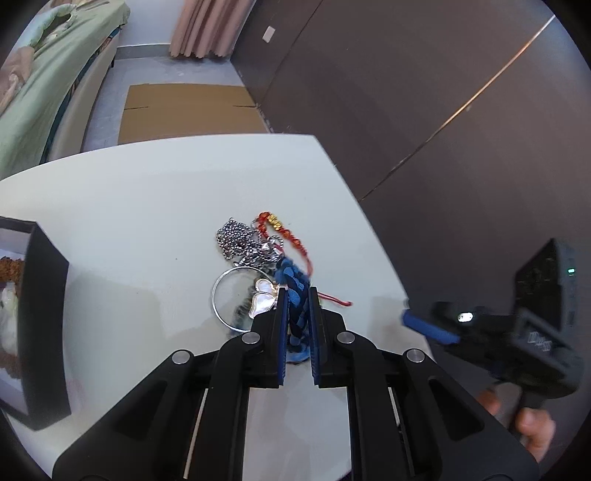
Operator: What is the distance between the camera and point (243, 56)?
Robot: Around 1090 mm.
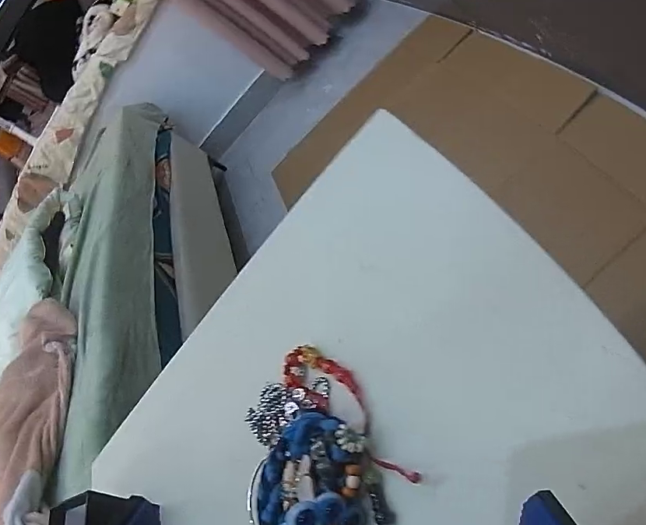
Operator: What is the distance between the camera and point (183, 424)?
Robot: Around 332 mm.
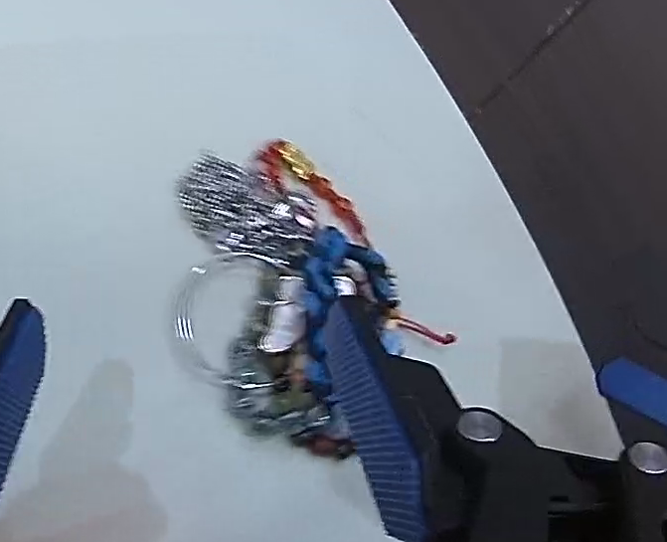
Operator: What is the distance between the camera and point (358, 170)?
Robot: Around 281 mm.
